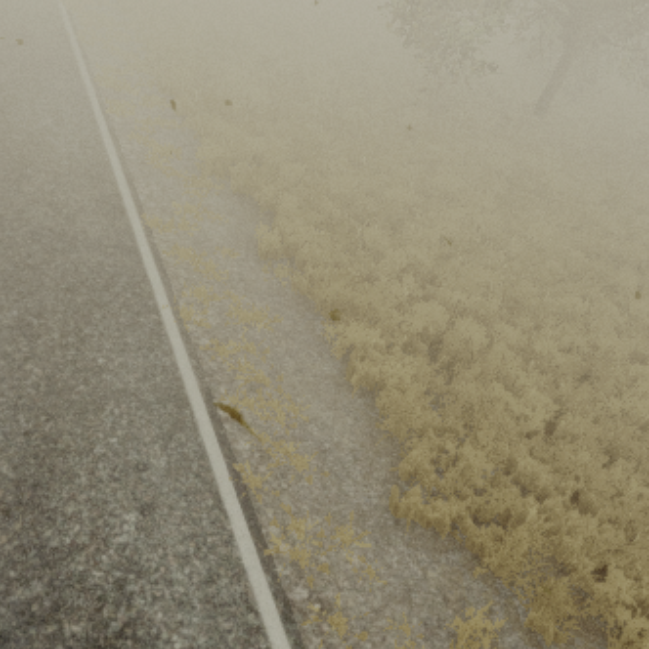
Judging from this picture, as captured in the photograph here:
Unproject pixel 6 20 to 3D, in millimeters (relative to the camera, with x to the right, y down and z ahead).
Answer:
(-8547, -8099, 17588)

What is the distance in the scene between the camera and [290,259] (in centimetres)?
1125

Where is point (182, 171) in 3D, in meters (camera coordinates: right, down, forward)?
(-2.91, -3.10, 13.15)

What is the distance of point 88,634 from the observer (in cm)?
505

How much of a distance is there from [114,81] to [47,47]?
214 cm

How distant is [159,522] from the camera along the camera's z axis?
609cm

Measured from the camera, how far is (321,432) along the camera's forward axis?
311 inches

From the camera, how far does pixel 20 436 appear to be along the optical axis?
6513mm

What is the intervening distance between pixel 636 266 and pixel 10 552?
13770mm

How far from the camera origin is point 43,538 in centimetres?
564

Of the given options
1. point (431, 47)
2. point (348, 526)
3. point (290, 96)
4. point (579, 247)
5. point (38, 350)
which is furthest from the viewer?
point (431, 47)

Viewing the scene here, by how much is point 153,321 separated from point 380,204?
6759 mm

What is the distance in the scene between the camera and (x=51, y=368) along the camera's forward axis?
7443 mm

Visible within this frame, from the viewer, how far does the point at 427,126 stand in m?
18.4

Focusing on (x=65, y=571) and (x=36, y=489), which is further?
(x=36, y=489)

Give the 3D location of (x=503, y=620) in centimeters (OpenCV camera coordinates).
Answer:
(169, 280, 568)

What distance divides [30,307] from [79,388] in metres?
1.66

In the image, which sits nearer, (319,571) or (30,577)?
(30,577)

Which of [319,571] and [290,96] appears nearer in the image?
[319,571]

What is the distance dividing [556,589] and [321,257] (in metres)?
6.44

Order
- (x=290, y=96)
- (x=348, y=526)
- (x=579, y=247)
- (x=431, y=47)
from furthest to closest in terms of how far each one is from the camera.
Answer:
(x=431, y=47)
(x=290, y=96)
(x=579, y=247)
(x=348, y=526)

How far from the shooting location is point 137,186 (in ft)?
39.6

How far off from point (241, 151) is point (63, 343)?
23.9 feet
